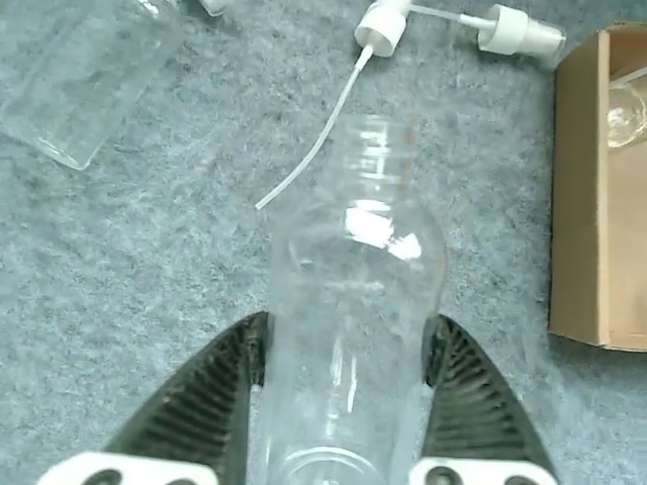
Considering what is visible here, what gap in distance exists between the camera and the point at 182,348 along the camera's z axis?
0.235 m

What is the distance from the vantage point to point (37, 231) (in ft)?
0.761

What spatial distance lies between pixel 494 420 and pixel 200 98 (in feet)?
0.711

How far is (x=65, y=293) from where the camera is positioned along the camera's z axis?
0.231 m

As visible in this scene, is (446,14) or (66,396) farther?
(446,14)

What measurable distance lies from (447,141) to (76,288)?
0.210 m

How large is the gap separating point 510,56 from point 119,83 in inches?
8.41

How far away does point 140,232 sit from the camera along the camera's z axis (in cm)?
23.6

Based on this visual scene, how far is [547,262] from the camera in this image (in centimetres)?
25.3

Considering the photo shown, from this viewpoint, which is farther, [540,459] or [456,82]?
[456,82]

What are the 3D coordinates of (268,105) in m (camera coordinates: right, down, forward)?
(-0.036, -0.074, 0.246)

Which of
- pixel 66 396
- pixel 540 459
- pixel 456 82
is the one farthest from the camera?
pixel 456 82

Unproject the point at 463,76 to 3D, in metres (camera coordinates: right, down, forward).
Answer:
(0.072, -0.094, 0.256)

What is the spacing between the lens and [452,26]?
0.845ft

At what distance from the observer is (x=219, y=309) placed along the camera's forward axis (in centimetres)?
23.8

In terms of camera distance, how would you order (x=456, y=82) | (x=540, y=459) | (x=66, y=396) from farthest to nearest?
(x=456, y=82)
(x=66, y=396)
(x=540, y=459)

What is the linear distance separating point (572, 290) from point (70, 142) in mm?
267

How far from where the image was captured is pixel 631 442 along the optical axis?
0.825 feet

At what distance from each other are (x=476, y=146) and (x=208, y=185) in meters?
0.148

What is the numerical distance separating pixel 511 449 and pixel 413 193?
0.590 feet

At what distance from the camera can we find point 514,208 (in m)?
0.253

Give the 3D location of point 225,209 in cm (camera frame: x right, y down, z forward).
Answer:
(-5.8, -1.8, 24.1)

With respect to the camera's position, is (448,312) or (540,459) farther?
(448,312)
